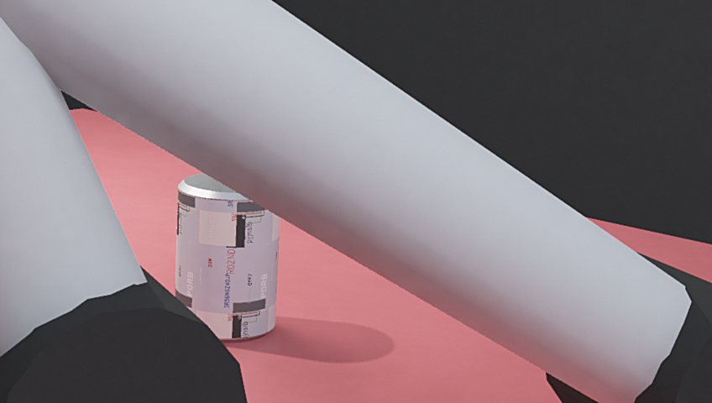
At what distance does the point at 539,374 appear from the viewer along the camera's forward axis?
88.7 cm

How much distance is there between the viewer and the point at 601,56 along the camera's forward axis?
3812 mm

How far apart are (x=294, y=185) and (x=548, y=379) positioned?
0.809 feet

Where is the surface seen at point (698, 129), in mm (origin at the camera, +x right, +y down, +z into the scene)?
(999, -210, 3731)

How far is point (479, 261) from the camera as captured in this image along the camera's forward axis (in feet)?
1.775

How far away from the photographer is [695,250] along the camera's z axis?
1.244 m

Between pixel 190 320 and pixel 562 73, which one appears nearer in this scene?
pixel 190 320

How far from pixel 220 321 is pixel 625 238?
522 mm

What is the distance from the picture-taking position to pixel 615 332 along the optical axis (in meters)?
0.584

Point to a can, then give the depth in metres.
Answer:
(227, 259), 0.892 metres

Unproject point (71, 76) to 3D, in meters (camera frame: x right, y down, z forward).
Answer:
(-0.102, -0.045, 0.457)

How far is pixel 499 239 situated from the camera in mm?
541

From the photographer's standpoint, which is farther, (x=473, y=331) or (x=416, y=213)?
(x=473, y=331)

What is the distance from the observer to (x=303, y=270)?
109.7 cm

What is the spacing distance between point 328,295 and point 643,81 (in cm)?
290.7

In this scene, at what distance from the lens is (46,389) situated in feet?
1.467

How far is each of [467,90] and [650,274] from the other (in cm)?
343.6

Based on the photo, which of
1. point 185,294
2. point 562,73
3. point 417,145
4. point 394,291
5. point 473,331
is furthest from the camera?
point 562,73
